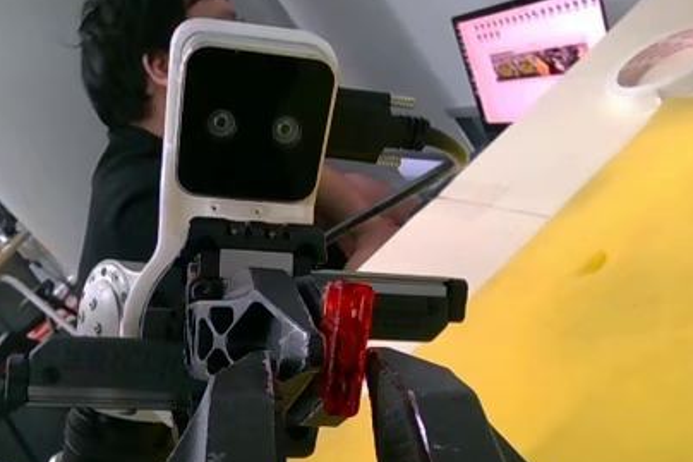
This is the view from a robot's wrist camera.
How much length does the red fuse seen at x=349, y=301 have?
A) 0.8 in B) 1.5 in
A
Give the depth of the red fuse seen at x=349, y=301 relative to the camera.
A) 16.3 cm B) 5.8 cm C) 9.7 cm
C
